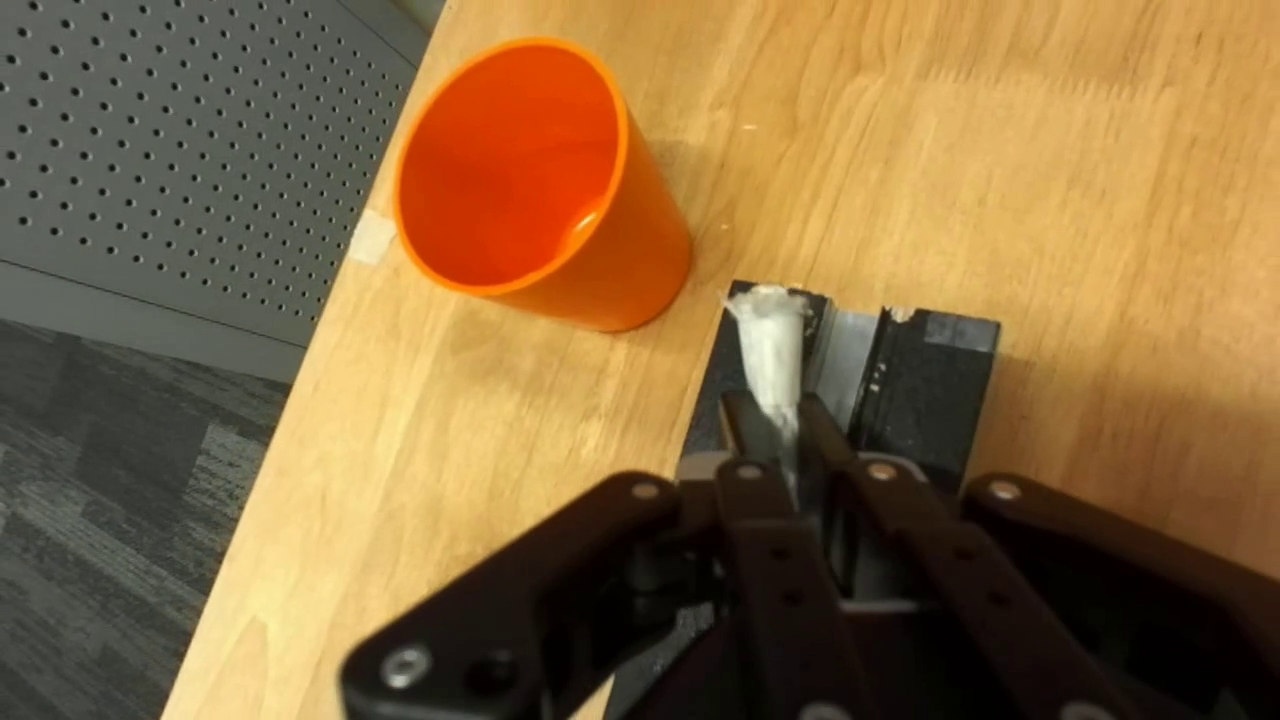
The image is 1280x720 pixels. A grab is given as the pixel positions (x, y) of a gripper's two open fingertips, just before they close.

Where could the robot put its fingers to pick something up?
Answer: [[461, 319], [643, 86]]

